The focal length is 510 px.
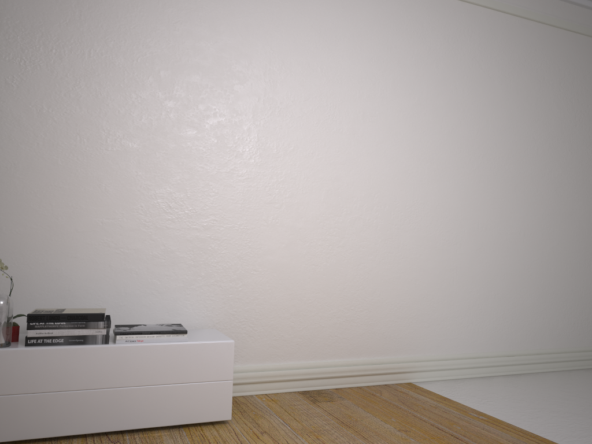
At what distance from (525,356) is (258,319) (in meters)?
2.22

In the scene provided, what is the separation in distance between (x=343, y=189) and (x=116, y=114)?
4.93 feet

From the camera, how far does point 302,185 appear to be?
340 cm

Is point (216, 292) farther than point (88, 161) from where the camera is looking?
Yes

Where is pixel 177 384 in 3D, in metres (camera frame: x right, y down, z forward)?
(-0.68, 0.80, 2.51)

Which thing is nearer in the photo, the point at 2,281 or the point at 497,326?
the point at 2,281

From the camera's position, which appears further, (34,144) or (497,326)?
(497,326)

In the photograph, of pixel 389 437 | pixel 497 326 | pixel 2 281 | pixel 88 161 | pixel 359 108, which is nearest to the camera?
pixel 389 437

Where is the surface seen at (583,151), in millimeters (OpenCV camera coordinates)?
(2321, -622, 4460)

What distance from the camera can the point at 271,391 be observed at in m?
3.22

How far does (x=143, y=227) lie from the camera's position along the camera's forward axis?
299cm

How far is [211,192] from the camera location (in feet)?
10.4

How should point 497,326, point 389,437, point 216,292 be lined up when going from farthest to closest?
point 497,326, point 216,292, point 389,437

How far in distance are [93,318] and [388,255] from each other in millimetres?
1994

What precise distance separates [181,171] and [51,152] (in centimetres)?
70

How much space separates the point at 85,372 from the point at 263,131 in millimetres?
1749

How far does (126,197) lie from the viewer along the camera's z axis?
9.71ft

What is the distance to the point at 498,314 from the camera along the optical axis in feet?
13.1

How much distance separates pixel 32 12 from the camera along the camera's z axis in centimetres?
282

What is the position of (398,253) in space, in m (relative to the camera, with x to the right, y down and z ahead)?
(0.58, 0.22, 3.66)

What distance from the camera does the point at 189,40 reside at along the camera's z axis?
3.15 metres

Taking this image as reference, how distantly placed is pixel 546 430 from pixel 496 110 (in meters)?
2.45

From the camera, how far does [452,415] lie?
288 cm
